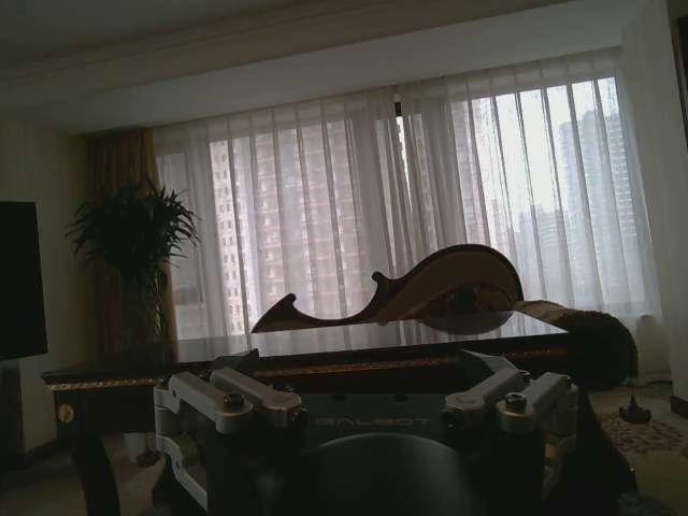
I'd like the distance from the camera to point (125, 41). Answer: 239.0 cm.
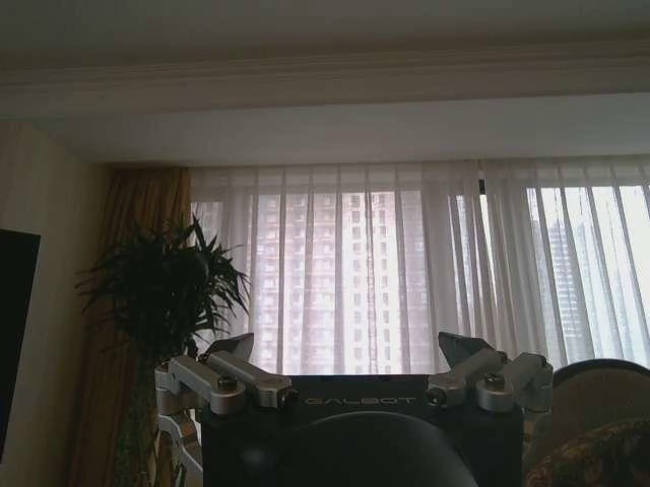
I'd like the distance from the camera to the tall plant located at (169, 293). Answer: 171.5 cm.
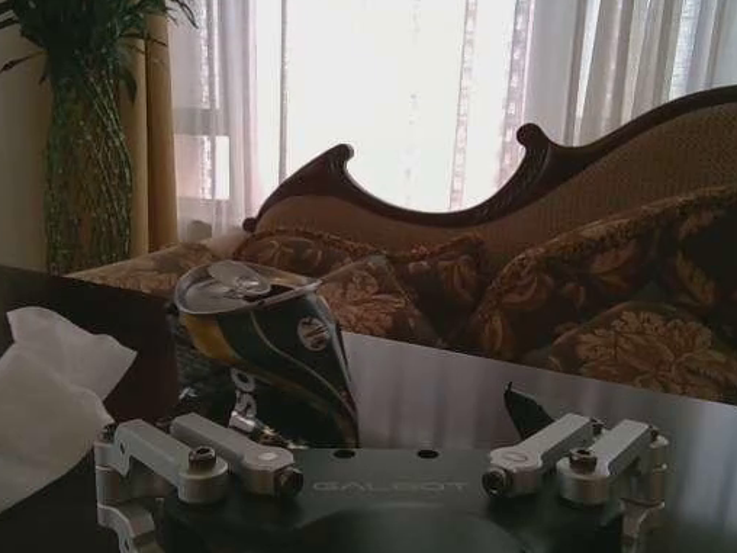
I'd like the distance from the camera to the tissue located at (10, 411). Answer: 23.8 cm.
